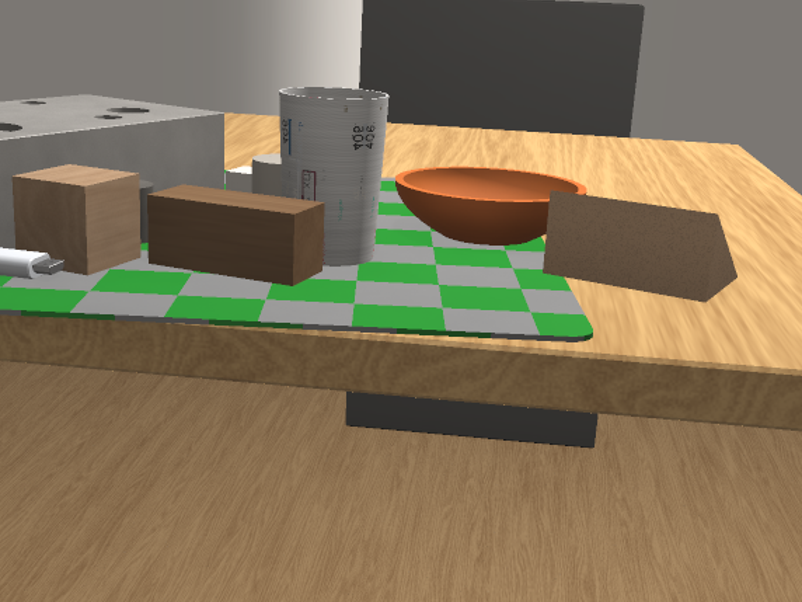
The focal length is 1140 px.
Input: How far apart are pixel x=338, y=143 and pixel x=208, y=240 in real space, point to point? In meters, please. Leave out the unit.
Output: 0.081
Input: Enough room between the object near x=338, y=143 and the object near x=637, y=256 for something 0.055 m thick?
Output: Yes
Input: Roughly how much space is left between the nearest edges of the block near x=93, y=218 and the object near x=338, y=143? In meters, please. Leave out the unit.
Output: 0.073
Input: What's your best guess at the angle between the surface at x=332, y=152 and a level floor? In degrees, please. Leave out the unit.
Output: 87
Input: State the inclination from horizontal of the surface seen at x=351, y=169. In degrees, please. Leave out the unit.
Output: 87
